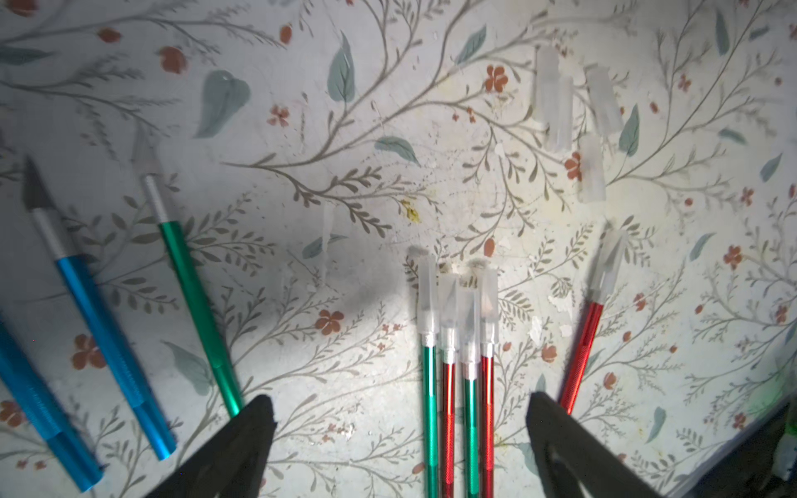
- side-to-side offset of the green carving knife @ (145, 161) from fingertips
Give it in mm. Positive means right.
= -115
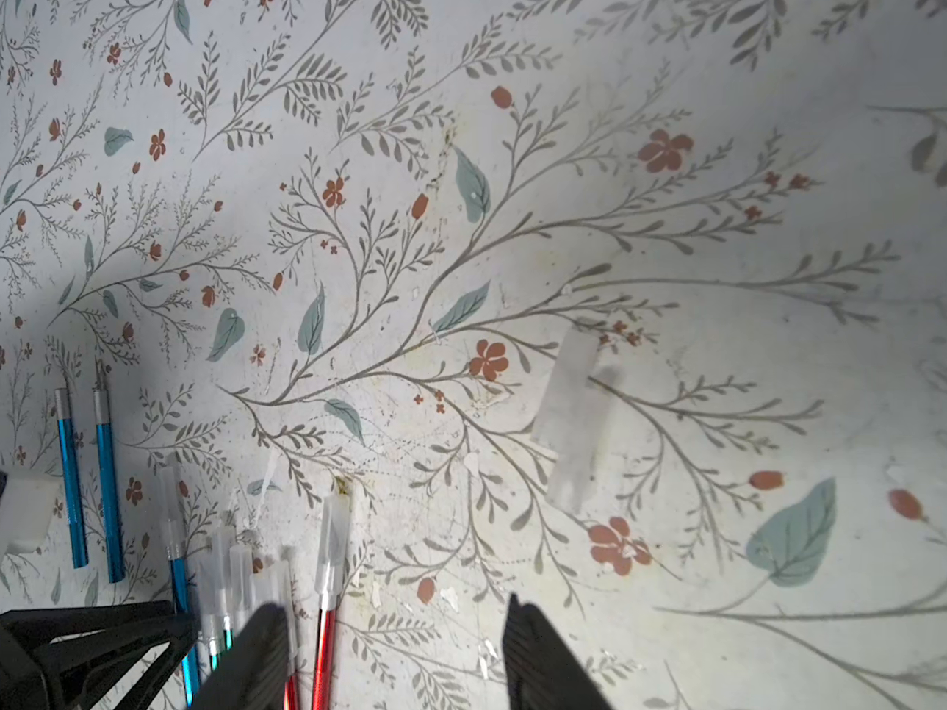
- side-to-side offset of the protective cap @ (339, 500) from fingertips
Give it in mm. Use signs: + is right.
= -30
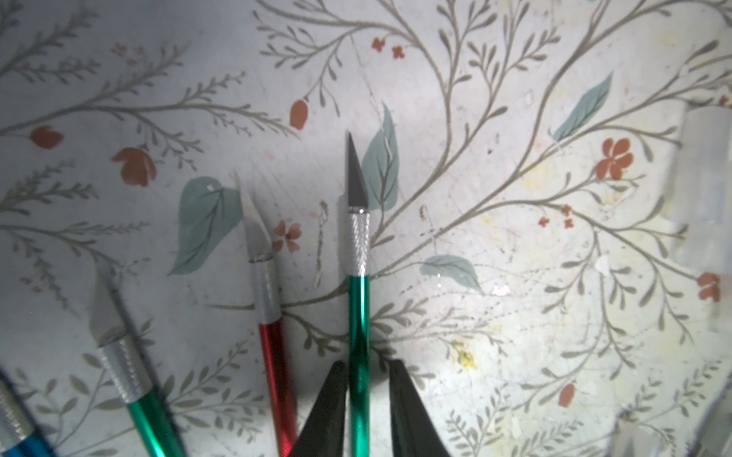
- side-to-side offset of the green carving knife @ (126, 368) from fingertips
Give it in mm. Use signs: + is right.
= -78
